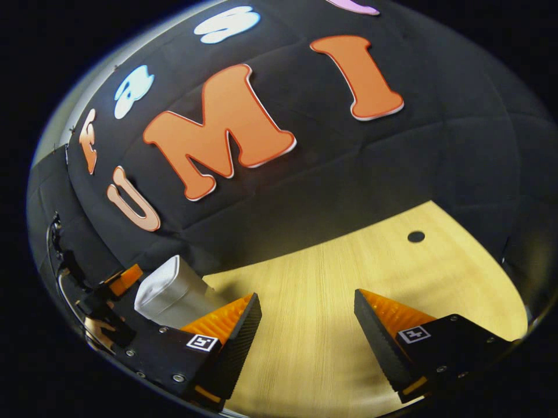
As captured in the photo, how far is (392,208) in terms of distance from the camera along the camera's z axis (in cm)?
60.6

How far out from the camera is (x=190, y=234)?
69.0 centimetres

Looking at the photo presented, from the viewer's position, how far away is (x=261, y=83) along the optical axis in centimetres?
41.6

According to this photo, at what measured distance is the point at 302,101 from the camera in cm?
44.2

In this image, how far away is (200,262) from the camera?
30.14 inches

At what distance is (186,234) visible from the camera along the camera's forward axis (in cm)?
68.8

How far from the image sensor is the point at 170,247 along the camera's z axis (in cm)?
70.8

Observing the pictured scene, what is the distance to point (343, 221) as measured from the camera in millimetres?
646
